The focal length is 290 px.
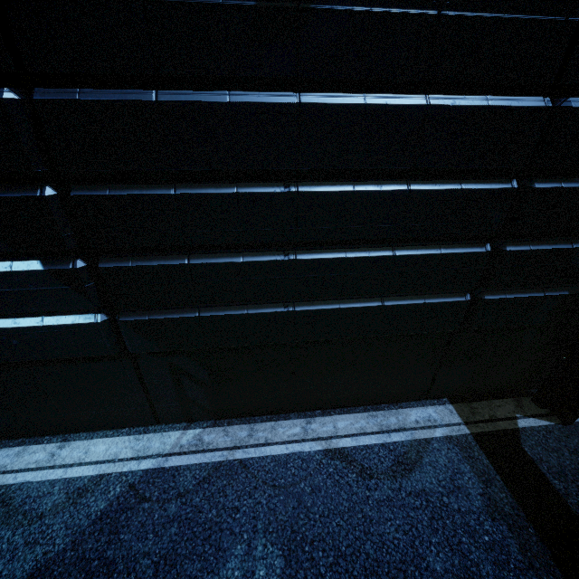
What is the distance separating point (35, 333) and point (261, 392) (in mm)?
3913

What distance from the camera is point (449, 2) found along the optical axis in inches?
119

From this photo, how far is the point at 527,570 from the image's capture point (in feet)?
14.2

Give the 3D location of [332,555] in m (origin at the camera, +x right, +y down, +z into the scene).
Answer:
(0.66, 4.09, 4.44)

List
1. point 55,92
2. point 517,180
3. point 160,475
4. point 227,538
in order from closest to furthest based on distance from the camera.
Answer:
1. point 55,92
2. point 517,180
3. point 227,538
4. point 160,475

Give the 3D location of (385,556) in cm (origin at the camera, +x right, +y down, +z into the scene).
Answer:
(148, 410, 444)

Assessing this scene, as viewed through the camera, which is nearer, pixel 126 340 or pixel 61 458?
pixel 126 340

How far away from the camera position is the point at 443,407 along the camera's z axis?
6.65 m

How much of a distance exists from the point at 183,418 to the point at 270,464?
2.07 metres

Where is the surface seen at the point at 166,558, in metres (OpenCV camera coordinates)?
(-1.87, 4.08, 4.39)

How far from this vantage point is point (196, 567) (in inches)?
170

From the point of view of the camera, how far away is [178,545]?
14.8ft

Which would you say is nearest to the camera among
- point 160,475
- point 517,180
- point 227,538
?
point 517,180

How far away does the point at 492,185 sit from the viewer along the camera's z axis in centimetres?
395

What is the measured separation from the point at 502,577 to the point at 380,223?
5484 mm

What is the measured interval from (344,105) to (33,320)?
517 cm

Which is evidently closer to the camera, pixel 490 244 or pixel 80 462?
pixel 490 244

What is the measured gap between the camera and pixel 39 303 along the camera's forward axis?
409 centimetres

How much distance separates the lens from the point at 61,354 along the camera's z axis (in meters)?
4.61

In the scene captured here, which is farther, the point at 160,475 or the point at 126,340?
the point at 160,475

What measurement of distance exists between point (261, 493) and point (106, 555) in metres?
2.44

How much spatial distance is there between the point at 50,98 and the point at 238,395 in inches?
208

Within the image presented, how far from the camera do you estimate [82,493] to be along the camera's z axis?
5109mm
